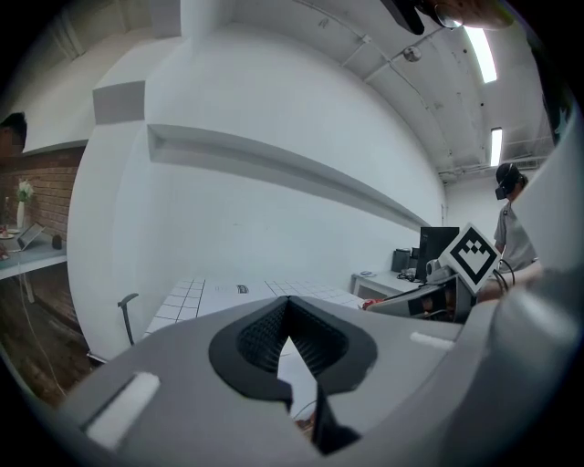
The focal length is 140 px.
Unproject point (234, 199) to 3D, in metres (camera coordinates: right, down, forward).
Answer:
(-0.251, -0.141, 0.563)

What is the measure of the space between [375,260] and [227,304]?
3.349ft

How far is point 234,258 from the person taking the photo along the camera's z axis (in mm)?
581

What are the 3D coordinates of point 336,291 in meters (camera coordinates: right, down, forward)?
(0.225, 0.312, 0.666)

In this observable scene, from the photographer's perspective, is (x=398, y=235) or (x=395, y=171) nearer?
(x=395, y=171)

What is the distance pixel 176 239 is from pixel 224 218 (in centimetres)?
22.7

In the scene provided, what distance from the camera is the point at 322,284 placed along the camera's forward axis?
28.78 inches

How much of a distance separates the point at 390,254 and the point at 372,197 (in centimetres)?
54.8

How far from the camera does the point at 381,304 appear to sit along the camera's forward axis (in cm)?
14.6

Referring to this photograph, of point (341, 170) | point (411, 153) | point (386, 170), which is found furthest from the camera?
point (411, 153)

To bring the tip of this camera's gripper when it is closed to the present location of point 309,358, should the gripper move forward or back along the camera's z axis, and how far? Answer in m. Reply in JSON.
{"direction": "back", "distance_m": 0.041}

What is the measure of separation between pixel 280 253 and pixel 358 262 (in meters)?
0.57

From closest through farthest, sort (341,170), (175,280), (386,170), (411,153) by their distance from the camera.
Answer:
1. (175,280)
2. (341,170)
3. (386,170)
4. (411,153)

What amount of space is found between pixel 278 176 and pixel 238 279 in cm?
51.8

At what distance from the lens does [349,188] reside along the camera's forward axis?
31.22 inches

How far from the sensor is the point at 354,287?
899mm

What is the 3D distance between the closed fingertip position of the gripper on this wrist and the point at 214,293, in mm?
523

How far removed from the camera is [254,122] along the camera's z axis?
480 mm

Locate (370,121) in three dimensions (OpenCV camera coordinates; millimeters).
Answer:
(565, -797, 760)

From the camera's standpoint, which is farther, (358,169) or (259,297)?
(358,169)

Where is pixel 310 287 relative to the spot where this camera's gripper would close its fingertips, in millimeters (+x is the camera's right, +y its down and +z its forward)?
(84, 238, 570)

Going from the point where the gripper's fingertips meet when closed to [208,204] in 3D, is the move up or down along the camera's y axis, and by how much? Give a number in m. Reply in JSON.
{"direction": "up", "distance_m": 0.167}

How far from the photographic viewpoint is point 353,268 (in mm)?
872

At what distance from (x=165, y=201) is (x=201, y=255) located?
0.28 metres

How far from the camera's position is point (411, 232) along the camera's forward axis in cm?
117.6

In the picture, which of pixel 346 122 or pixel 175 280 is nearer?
pixel 175 280

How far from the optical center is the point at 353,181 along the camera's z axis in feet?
2.34
